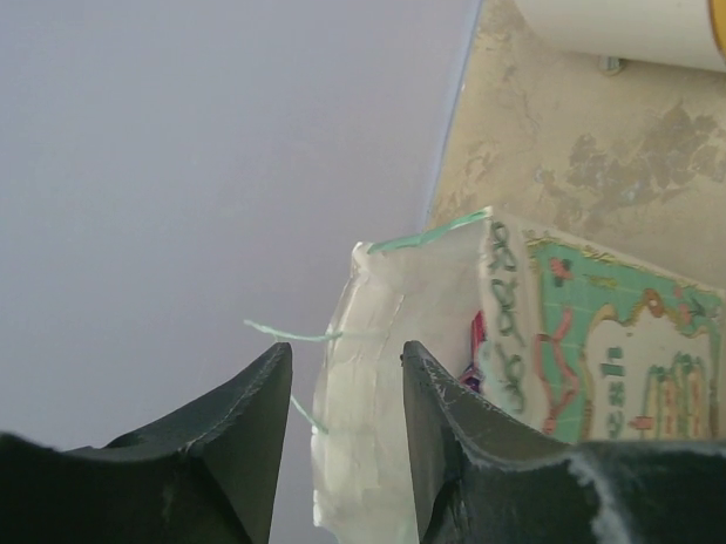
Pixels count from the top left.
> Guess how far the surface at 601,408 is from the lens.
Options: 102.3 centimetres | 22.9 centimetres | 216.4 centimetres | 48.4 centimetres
22.9 centimetres
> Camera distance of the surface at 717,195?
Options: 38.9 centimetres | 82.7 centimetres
38.9 centimetres
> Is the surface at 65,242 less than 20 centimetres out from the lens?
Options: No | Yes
No
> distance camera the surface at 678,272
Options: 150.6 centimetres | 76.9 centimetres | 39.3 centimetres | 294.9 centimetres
39.3 centimetres
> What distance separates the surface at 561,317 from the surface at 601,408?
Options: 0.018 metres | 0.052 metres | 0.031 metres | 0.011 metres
0.052 metres
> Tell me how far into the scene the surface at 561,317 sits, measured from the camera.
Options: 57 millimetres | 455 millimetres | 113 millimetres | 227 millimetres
227 millimetres
